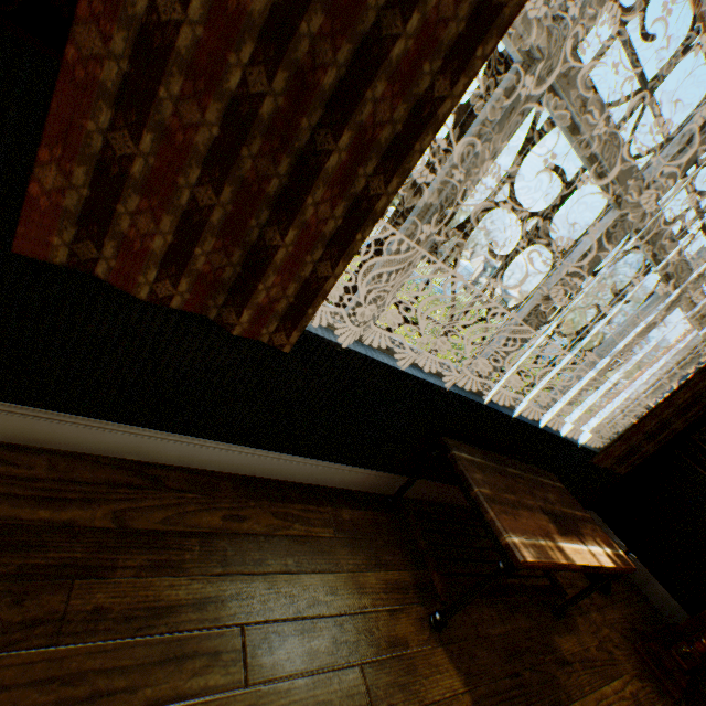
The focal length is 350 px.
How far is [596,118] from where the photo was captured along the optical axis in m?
1.26

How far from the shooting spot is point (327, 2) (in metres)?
0.72

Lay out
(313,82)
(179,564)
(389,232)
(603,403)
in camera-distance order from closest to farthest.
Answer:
1. (313,82)
2. (179,564)
3. (389,232)
4. (603,403)

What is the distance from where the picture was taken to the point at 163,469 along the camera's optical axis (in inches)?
55.0

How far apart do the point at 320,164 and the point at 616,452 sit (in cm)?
293

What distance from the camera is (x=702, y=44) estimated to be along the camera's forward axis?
153 cm

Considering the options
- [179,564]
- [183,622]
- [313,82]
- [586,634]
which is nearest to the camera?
[313,82]

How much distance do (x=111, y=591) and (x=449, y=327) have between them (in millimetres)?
1809

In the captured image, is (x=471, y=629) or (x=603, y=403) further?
(x=603, y=403)

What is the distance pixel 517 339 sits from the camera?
6.01 feet

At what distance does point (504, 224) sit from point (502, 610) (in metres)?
68.4

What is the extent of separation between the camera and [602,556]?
5.89 ft

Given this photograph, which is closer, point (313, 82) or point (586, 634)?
point (313, 82)

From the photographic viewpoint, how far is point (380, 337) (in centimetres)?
157

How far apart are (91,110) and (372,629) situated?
5.90ft

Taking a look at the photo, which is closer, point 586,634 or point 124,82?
point 124,82

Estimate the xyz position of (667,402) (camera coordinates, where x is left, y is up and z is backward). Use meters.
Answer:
(-2.16, -0.34, -2.42)

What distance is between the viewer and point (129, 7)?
2.10 ft

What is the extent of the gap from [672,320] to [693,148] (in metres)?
67.9

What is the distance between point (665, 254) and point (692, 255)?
67086mm

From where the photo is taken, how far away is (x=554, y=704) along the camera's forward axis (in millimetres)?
1601

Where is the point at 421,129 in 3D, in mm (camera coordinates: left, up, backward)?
(-176, 570, -901)

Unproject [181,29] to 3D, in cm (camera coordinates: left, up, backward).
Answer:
(33, 63, -68)
